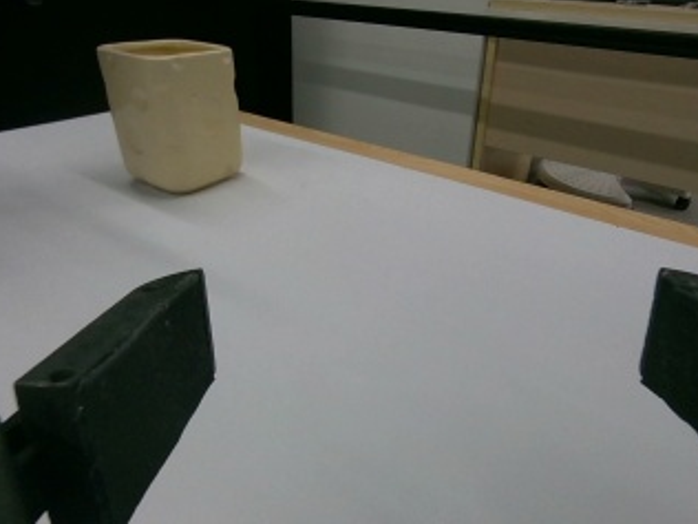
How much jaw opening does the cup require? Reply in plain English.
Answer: The width across the cup works out to 0.095 m.
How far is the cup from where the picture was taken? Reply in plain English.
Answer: The camera is separated from the cup by 0.351 m.
